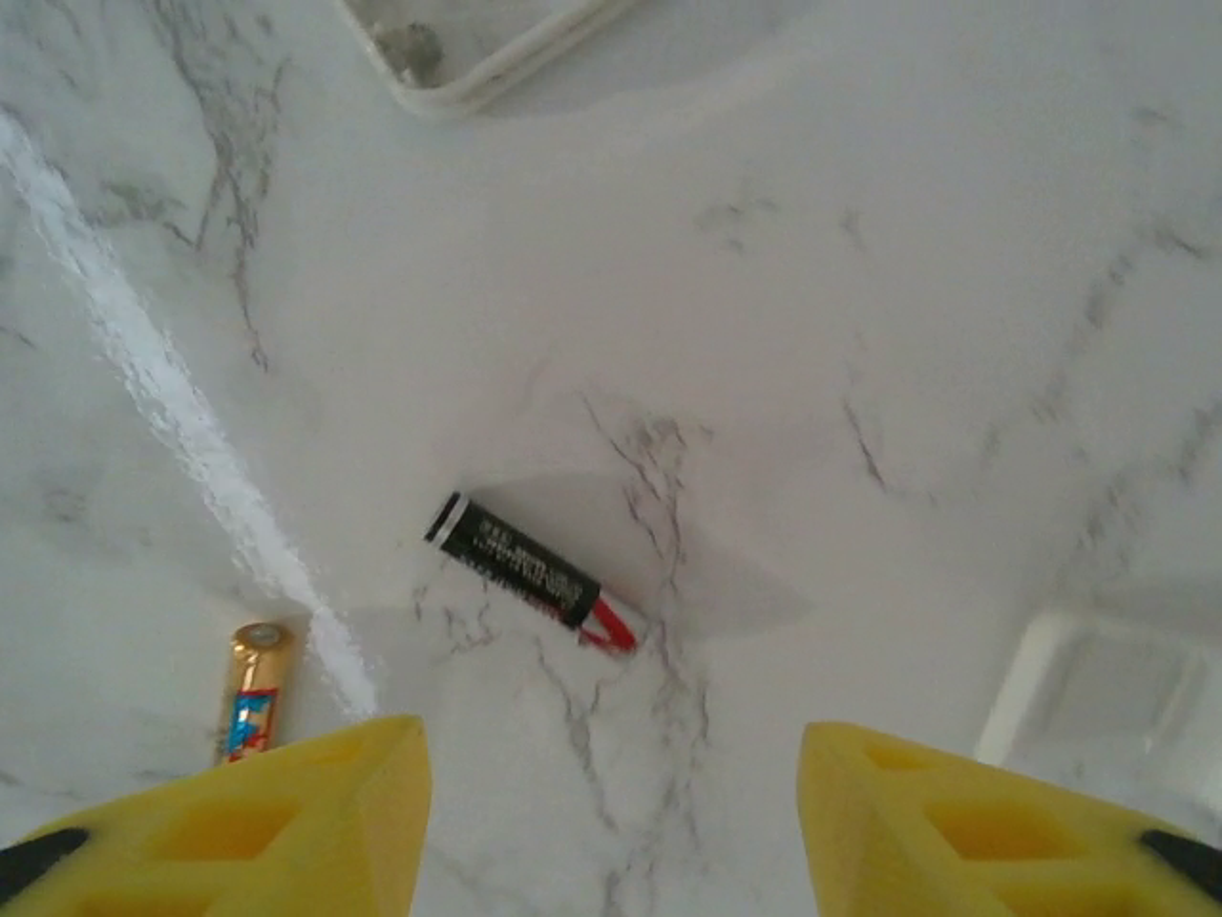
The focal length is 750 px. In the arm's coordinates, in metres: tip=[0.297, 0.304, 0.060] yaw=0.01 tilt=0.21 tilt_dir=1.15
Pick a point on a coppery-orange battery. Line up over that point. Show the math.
Coppery-orange battery: at (260, 648)
Where the gripper would land: (596, 619)
Error right in the image ~ -0.058 m
Error up in the image ~ -0.005 m
Image right, in the arm's axes = (cos(yaw), sin(yaw)) = (cos(0.01), sin(0.01)) = (1.000, 0.010)
Image up, in the arm's axes = (-sin(yaw), cos(yaw)) = (-0.010, 1.000)
Move = error right * image right + error up * image up = -0.058 * (1.000, 0.010) + (-0.005) * (-0.010, 1.000) = (-0.058, -0.006) m
Goal = tip + move = (0.297, 0.304) + (-0.058, -0.006) = (0.239, 0.298) m
Distance to move = sqrt((-0.058)**2 + (-0.006)**2) = 0.058 m
Already lined up (within 0.02 m)? 0.058 >= 0.02, so no
